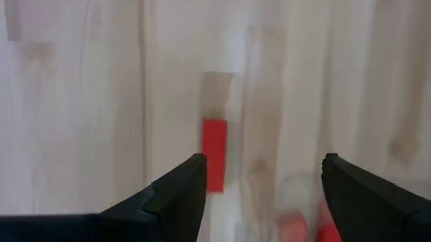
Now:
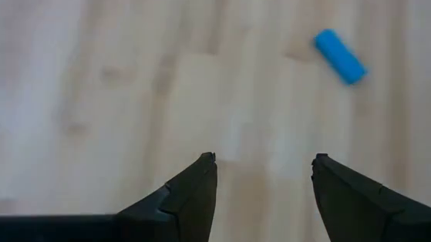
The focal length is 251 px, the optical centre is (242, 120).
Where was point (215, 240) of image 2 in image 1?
[229, 158]
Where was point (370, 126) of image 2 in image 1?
[393, 21]
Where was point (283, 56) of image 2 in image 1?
out of view
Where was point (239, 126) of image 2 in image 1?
[244, 30]
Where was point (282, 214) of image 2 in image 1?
[297, 126]
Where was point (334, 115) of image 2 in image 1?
[354, 11]
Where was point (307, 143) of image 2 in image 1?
[323, 47]
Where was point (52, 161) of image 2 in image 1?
[21, 93]
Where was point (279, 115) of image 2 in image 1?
[291, 13]
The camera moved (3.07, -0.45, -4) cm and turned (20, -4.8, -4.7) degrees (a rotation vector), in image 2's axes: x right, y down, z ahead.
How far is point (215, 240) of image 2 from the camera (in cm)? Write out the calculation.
Same point in image 1: (229, 158)
Lens distortion: small
With the camera's turn undone = (229, 158) rotated by (-20, 4.8, 4.7) degrees = (243, 256)
Parallax in x = 243 − 215 = 28 px
Pixels from centre = 243 − 242 = 1 px
Depth = (focal length × move right − pixels from centre × move ahead) ÷ parallax = (251 × 3.07 − 1 × (-4)) ÷ 28 = (770.57 − (-4)) ÷ 28 = 774.57 ÷ 28 = 27.7 cm
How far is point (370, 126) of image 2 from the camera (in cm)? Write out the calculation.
Same point in image 1: (393, 21)
Lens distortion: small
With the camera's turn undone = (393, 21) rotated by (-20, 4.8, 4.7) degrees = (416, 124)
Parallax in x = 416 − 370 = 46 px
Pixels from centre = 416 − 242 = 174 px
Depth = (focal length × move right − pixels from centre × move ahead) ÷ parallax = (251 × 3.07 − 174 × (-4)) ÷ 46 = (770.57 − (-696)) ÷ 46 = 1466.57 ÷ 46 = 31.9 cm
